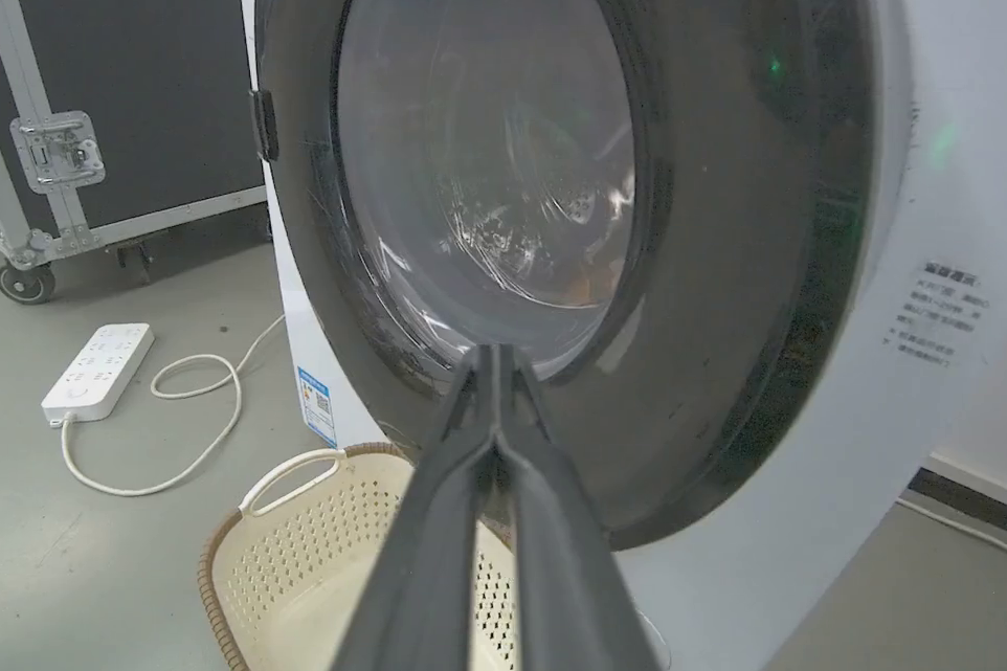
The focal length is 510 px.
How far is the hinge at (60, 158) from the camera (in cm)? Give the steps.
Actual size ~ 11.5 cm
Endpoints: (49, 119), (68, 186)
Apparent size = sqrt((68 - 49)**2 + (186 - 119)**2) = 70 px
Distance from the camera = focal length * actual size / apparent size = 510 * 11.5 / 70 = 83.8 cm
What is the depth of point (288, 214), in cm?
49.7
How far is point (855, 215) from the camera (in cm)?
20.5
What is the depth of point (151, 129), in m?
0.991
